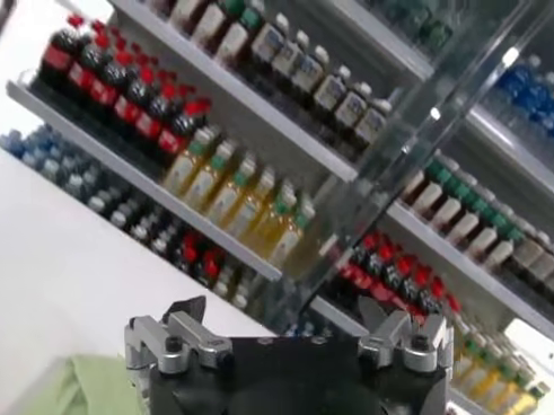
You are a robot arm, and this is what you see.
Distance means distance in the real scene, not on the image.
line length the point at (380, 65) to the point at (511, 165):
49.4 centimeters
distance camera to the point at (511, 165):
114.3 centimeters
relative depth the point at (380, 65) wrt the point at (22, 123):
-27.6 centimeters
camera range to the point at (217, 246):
121.8 centimeters
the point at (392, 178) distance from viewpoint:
93.7 centimeters
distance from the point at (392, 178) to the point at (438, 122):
16.9 centimeters
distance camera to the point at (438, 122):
90.7 centimeters
